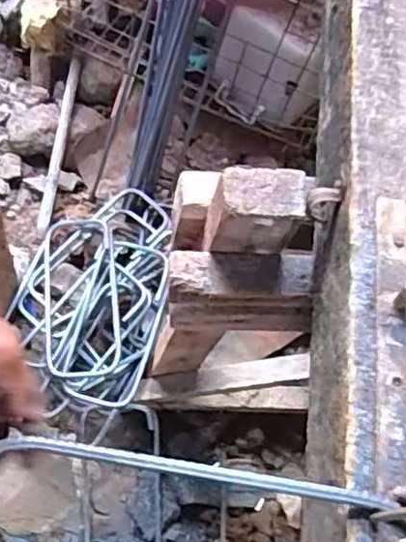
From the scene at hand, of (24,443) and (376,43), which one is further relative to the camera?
(376,43)

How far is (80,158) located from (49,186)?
9.9cm

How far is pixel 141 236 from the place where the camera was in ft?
4.275

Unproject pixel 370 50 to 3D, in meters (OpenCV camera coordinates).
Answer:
(0.151, -0.199, 0.608)

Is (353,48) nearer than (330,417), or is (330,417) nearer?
(330,417)

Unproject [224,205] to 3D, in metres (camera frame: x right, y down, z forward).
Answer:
(0.018, -0.055, 0.559)

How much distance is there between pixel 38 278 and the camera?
1229 mm

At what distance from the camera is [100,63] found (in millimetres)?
1433

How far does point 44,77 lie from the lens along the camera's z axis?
1.442 m

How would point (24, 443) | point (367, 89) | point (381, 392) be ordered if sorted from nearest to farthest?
point (24, 443)
point (381, 392)
point (367, 89)

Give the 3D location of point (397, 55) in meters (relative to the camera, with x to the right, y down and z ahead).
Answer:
(0.176, -0.195, 0.610)

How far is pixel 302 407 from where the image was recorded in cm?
124.0

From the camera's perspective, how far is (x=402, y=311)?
1.611ft

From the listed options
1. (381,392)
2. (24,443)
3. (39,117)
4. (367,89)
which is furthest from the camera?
(39,117)

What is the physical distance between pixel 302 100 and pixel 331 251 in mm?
760

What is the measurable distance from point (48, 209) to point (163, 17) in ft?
1.501

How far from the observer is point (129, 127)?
55.83 inches

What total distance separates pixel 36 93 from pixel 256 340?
2.409ft

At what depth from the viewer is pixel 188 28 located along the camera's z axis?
1337 millimetres

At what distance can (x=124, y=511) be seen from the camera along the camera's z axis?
1170 millimetres

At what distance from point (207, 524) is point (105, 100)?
0.942 meters

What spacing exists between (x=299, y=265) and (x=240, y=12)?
765 millimetres

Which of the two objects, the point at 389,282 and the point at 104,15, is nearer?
the point at 389,282
